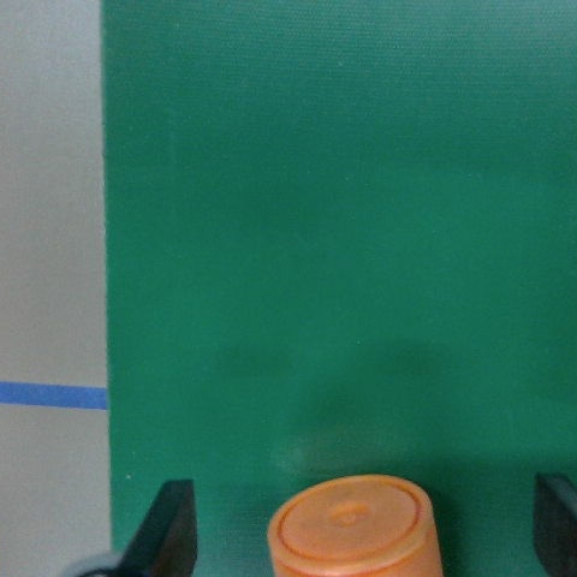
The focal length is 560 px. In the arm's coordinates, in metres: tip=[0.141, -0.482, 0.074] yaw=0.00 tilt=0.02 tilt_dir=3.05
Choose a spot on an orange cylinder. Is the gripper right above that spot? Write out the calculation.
Orange cylinder: pixel (367, 525)
Where the gripper would land: (358, 471)
Gap right in the picture ~ 0.002 m
Gap up in the picture ~ -0.007 m
Picture right, in the arm's axes = (cos(yaw), sin(yaw)) = (cos(0.00), sin(0.00)) = (1.000, 0.000)
Picture up, in the arm's axes = (-sin(yaw), cos(yaw)) = (0.000, 1.000)
Move = gap right * picture right + gap up * picture up = 0.002 * (1.000, 0.000) + (-0.007) * (0.000, 1.000) = (0.002, -0.007) m
New position = tip + move = (0.141, -0.482) + (0.002, -0.007) = (0.143, -0.489) m
Length of the move = sqrt(0.002**2 + (-0.007)**2) = 0.007 m
Lined up (within 0.02 m)? 0.007 < 0.02, so yes
